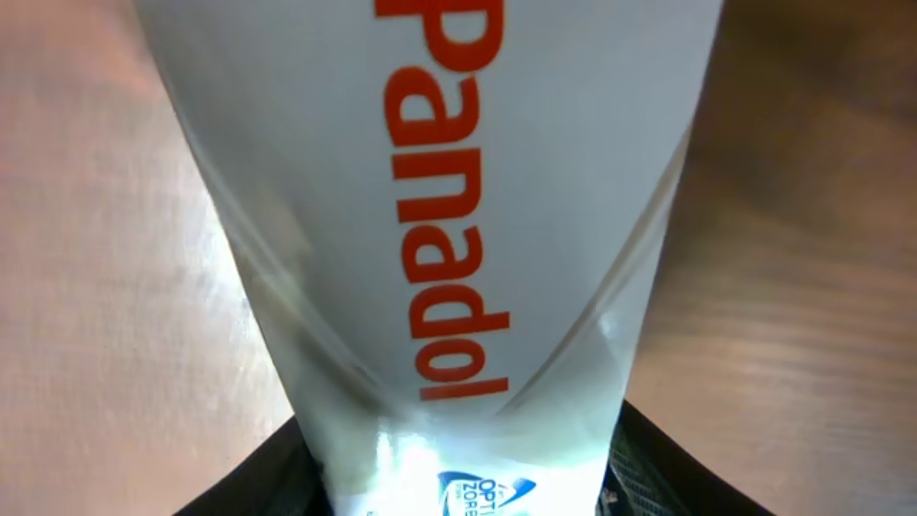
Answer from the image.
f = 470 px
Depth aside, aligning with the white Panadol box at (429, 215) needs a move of 0.3 cm to the left and 5.2 cm up.
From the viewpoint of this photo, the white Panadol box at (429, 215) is 5.5 cm away.
